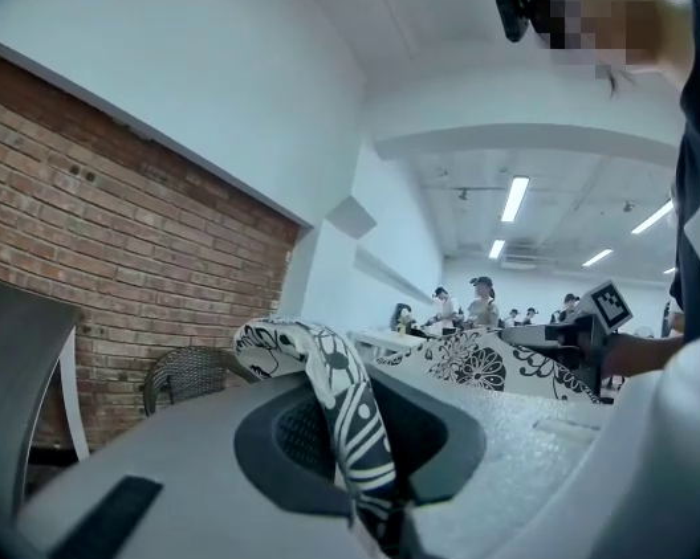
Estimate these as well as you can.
Looking through the camera, the surface at (391, 258) is about 2249mm away.
Looking through the camera, the surface at (466, 129) is about 933mm away.
Looking through the camera, the surface at (541, 272) is about 4022mm away.
Looking through the camera, the surface at (280, 150) is about 906mm away.
Looking through the camera, the surface at (528, 146) is about 847mm away.
Looking through the camera, the surface at (190, 319) is about 791mm away.
